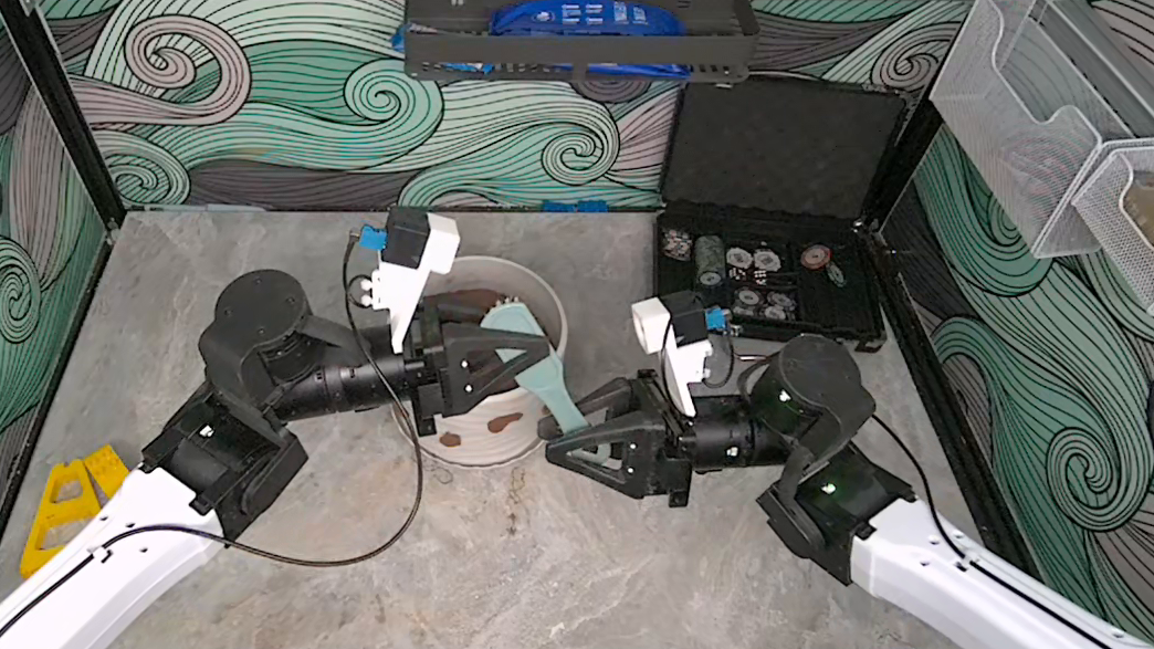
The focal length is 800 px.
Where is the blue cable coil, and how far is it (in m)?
(559, 14), 0.943 m
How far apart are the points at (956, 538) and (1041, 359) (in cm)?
54.0
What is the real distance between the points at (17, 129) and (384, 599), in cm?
73.7
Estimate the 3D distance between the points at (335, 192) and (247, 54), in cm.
25.4
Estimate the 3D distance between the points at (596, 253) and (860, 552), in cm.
68.6
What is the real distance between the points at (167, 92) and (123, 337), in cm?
34.3
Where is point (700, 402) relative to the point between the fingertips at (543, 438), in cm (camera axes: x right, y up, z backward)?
11.4, 3.1, 2.1
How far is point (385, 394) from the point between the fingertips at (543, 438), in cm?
13.8
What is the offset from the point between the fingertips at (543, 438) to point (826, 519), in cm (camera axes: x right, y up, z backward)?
19.1, -4.4, 5.8
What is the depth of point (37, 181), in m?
1.06
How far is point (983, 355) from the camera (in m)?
1.03
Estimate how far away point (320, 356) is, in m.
0.53
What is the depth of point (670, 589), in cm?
86.9
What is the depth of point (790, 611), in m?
0.86
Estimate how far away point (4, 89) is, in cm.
99.6
